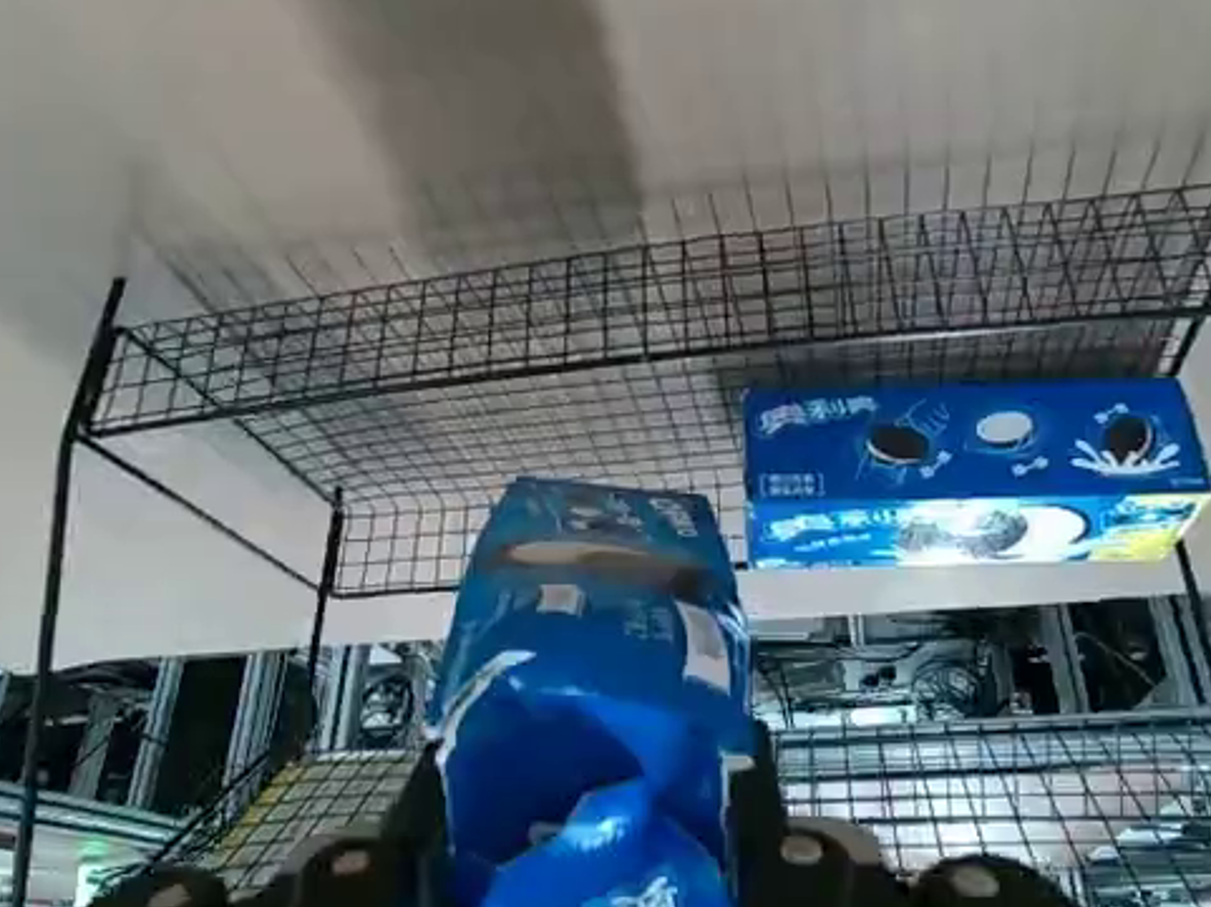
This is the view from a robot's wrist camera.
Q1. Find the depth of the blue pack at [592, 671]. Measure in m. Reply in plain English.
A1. The camera is separated from the blue pack at [592, 671] by 0.14 m.

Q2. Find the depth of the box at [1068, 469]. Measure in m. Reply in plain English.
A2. The camera is separated from the box at [1068, 469] by 0.36 m.

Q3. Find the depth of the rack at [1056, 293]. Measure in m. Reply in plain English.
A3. The camera is separated from the rack at [1056, 293] by 0.36 m.

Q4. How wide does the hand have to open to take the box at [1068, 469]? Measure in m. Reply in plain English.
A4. To grasp the box at [1068, 469], the gripper must open about 0.07 m.

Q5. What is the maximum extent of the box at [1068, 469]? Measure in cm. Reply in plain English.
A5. The maximum extent of the box at [1068, 469] is roughly 17 cm.

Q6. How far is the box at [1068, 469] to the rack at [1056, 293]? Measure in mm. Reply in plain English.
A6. Measured point to point, the box at [1068, 469] and the rack at [1056, 293] are 66 mm apart.

